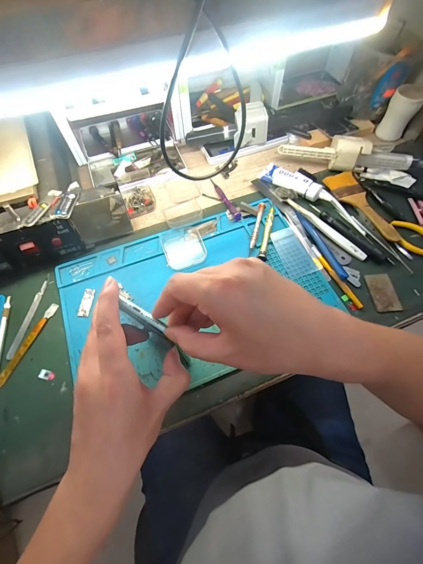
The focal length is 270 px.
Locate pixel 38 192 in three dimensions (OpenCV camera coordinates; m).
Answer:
(-0.244, -0.126, 0.382)

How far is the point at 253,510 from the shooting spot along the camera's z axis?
0.314 meters

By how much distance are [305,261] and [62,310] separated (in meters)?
0.376

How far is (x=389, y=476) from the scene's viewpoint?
3.291ft

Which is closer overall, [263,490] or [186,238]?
[263,490]

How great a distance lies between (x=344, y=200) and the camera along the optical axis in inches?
18.61

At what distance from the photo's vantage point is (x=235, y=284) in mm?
170

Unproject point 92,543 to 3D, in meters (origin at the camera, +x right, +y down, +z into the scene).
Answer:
(-0.085, 0.187, 0.194)

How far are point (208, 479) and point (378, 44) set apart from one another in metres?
0.900

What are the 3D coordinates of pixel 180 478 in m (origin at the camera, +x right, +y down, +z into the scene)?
(-0.058, 0.361, 0.500)

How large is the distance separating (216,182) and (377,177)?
30.3 cm

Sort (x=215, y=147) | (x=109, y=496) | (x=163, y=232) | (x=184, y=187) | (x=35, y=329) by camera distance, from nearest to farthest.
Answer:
(x=109, y=496) → (x=35, y=329) → (x=163, y=232) → (x=184, y=187) → (x=215, y=147)

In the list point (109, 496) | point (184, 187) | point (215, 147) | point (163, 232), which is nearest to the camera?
point (109, 496)

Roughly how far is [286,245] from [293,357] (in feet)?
0.981

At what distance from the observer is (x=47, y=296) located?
0.408m

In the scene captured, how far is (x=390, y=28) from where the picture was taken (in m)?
0.508

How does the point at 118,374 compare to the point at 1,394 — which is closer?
the point at 118,374

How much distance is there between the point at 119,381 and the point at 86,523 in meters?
0.101

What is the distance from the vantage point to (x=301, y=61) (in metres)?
0.715

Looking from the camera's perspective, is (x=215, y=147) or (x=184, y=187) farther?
(x=215, y=147)

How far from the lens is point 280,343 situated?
0.170 m

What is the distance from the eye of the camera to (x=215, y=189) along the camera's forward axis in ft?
1.665

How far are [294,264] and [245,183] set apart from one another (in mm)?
193
